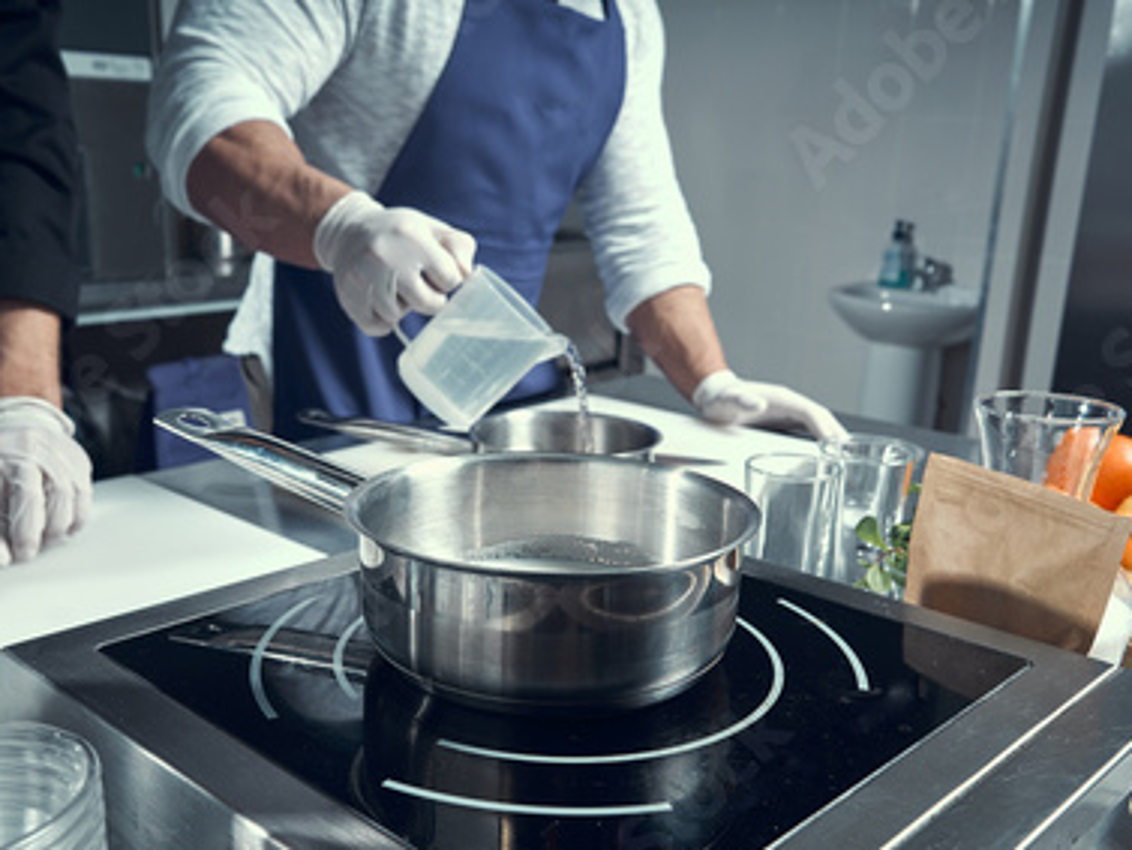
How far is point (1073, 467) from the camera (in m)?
0.808
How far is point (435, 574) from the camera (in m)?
0.499
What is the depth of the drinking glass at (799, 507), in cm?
82.1
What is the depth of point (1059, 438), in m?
0.815
